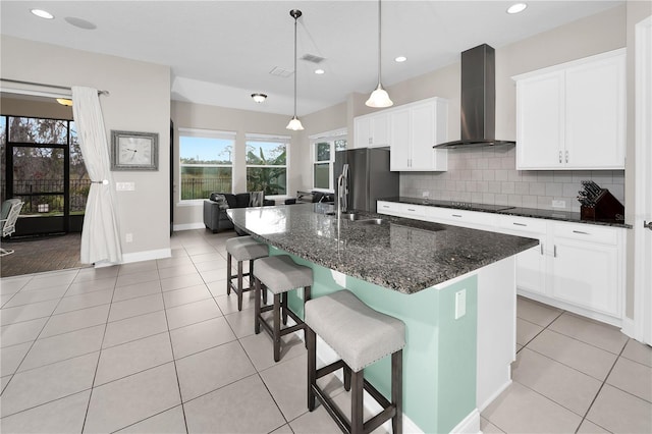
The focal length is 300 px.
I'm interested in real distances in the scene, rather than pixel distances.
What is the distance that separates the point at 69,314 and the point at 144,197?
2040 millimetres

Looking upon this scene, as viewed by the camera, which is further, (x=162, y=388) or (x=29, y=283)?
(x=29, y=283)

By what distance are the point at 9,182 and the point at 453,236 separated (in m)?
7.87

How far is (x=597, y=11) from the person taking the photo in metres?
2.87

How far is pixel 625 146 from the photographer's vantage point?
98.0 inches

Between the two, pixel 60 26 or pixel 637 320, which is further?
pixel 60 26

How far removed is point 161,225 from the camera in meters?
4.52

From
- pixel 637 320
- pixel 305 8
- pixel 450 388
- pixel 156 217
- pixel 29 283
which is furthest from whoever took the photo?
pixel 156 217

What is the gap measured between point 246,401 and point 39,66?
4638 mm

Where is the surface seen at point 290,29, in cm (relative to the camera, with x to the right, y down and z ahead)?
(-38, -205, 328)

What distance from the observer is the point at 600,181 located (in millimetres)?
2916

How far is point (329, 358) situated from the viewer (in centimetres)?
197

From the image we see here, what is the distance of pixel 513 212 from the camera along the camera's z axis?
10.3 feet

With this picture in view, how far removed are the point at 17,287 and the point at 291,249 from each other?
12.5 ft

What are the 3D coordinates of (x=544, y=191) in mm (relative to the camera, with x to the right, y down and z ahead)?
(2411, -287, 3312)

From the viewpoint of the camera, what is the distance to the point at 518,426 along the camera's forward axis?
1494 millimetres

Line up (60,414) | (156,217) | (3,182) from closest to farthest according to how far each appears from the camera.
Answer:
(60,414) < (156,217) < (3,182)

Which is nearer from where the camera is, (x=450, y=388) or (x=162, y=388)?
(x=450, y=388)

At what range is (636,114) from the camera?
2.28m

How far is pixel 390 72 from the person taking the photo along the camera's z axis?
454 centimetres

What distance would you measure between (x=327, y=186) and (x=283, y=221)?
5295mm

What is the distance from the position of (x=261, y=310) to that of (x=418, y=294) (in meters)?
1.45

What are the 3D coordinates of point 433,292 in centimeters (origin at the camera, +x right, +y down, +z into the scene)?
(45, 32, 126)
